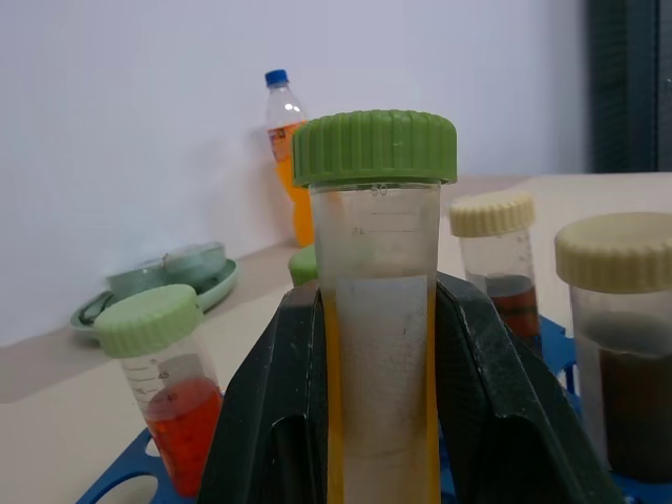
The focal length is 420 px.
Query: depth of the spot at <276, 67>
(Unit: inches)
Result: Approximately 24.8 in.
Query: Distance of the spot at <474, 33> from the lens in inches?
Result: Roughly 32.9 in from the viewpoint.
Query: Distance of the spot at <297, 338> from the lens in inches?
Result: I'd say 2.9 in.
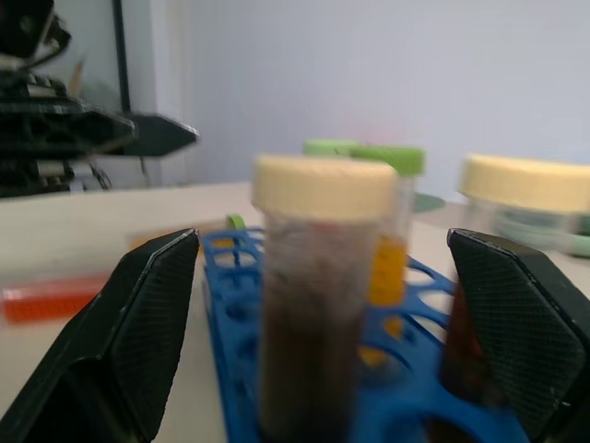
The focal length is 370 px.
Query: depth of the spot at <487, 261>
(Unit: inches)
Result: Approximately 3.2 in.
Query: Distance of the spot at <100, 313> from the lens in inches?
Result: Roughly 2.4 in from the viewpoint.
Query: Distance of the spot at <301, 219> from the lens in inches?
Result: I'd say 3.3 in.
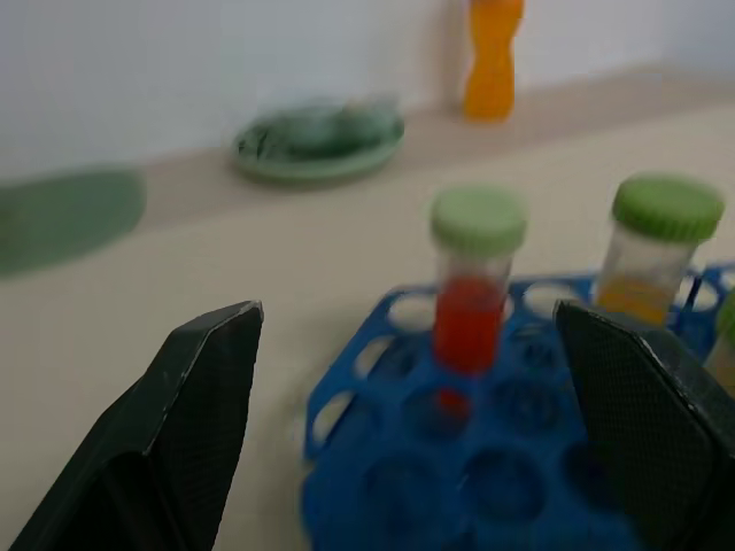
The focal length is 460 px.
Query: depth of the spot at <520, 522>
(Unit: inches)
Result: Approximately 5.8 in.
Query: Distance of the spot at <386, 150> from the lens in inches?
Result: Roughly 18.7 in from the viewpoint.
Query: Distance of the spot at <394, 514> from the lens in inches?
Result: I'd say 6.0 in.
